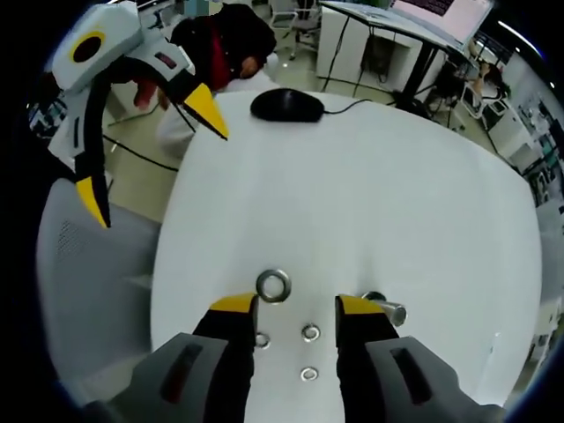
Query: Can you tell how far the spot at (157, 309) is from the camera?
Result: 166 millimetres
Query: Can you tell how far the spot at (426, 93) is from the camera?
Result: 1143 millimetres
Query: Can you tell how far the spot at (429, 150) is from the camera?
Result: 240 millimetres
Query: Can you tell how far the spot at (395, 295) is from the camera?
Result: 172 millimetres
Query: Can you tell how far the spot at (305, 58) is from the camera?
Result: 1601 millimetres
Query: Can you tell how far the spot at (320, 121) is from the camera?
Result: 252 millimetres
